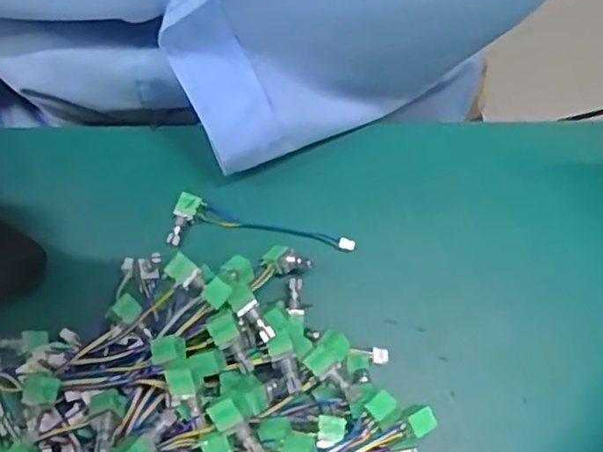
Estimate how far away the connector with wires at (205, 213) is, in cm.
35.1
